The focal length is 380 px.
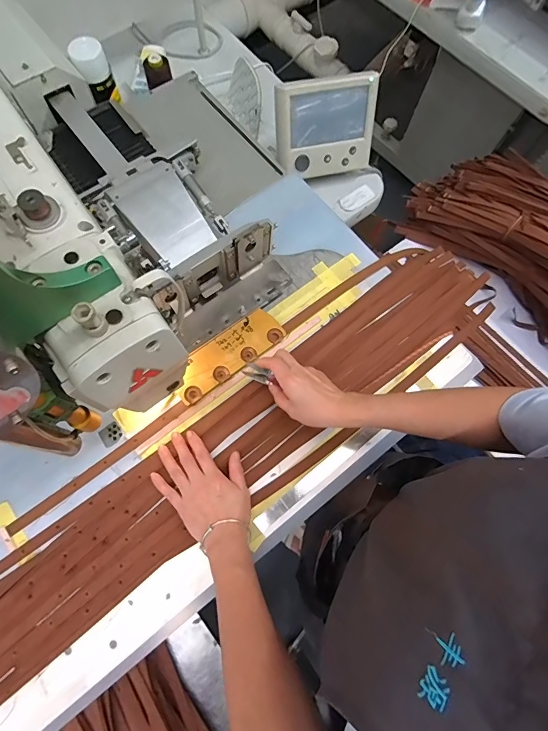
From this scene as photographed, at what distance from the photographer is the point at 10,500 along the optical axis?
514 millimetres

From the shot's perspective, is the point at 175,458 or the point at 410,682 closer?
the point at 410,682

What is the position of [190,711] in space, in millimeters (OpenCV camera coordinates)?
(-144, 594, 653)

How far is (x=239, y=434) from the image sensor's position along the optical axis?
55.9cm

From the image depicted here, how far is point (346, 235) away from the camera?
67.6 cm

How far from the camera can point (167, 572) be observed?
1.656 ft

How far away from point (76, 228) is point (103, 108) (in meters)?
0.52

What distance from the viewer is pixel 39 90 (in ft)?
2.11

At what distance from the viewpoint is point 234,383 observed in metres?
0.57

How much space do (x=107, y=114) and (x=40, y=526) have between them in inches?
27.99

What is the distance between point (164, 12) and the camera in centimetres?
149.8

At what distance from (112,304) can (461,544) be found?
0.33 meters

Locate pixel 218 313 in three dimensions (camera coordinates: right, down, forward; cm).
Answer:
(-8.5, -7.9, 58.2)

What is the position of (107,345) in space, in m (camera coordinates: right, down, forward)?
(-0.140, -0.017, 0.320)

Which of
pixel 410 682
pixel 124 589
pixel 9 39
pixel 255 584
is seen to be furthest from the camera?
pixel 9 39

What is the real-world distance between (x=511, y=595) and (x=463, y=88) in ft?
5.10

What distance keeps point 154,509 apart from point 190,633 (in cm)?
35.1

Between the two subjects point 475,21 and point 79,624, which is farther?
point 475,21

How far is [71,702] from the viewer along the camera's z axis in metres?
0.45

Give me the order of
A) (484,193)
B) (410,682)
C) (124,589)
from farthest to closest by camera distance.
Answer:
1. (484,193)
2. (124,589)
3. (410,682)

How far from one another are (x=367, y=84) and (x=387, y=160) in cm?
113.4

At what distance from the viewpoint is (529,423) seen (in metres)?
0.36

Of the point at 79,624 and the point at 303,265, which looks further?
the point at 303,265
